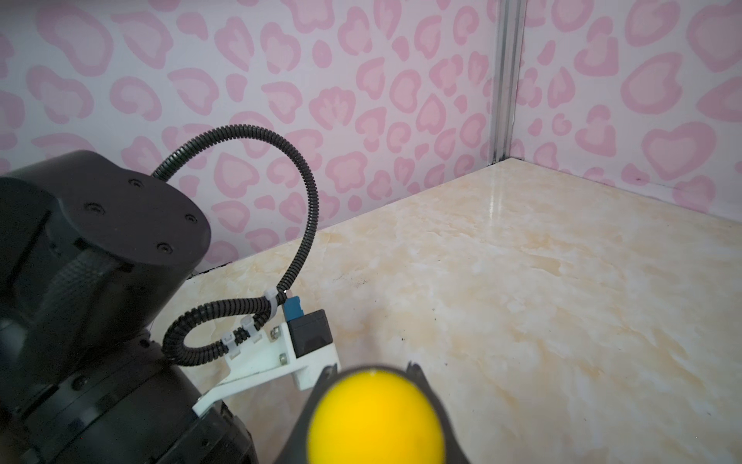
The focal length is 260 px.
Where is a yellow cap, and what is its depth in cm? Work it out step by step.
Pixel: (375, 422)
Edges: (312, 416), (437, 416)
Apparent span = 437 − 312 = 125 px
True span ≈ 3.4 cm
Depth = focal length × true span / apparent span = 260 × 3.4 / 125 = 7.1 cm
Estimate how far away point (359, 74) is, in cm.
47.2
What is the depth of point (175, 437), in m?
0.131
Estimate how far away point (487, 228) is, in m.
0.388
